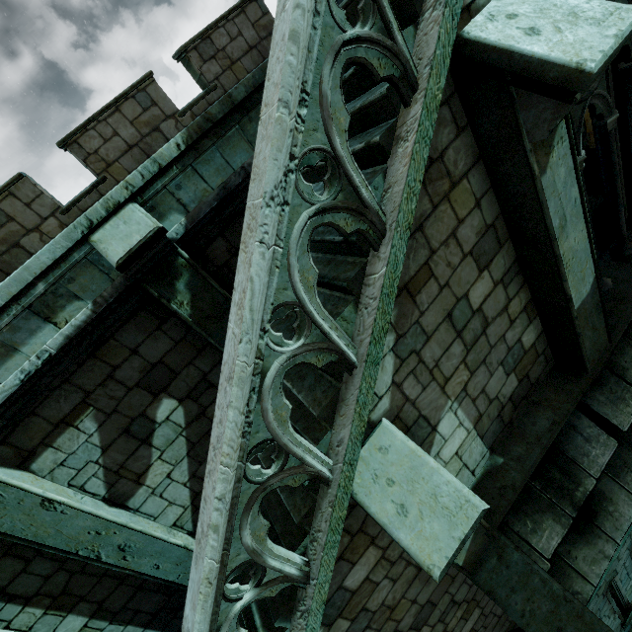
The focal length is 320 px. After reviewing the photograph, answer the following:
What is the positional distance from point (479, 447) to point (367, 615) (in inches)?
97.6

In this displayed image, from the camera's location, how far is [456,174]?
2.95 m

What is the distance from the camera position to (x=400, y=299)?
2963 mm

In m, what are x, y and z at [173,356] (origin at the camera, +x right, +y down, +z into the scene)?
(-2.03, 0.58, 4.50)

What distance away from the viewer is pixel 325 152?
2.21 metres

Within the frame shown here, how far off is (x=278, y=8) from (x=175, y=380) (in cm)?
428

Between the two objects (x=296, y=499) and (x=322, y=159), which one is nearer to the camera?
(x=322, y=159)

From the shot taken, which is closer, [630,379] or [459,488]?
[459,488]

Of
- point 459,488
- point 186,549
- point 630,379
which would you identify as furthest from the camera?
point 186,549

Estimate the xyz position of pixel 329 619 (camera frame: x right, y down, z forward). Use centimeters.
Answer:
(15, 336, 350)

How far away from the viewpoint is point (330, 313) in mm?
2840

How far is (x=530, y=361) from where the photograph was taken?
4.40 m

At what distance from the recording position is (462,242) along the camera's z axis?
3188 mm

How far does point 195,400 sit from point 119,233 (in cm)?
258

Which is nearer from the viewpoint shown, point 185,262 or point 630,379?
point 185,262

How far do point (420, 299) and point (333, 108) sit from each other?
1800 mm

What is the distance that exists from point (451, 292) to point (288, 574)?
3102 millimetres

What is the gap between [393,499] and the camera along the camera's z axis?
2.90m

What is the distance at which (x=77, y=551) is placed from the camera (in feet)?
13.9

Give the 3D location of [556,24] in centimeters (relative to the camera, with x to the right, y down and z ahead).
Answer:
(170, -206, 223)

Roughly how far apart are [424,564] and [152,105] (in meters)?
8.80

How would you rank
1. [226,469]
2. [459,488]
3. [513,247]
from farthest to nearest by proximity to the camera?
[513,247] > [459,488] > [226,469]

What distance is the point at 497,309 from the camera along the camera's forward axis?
3752 millimetres
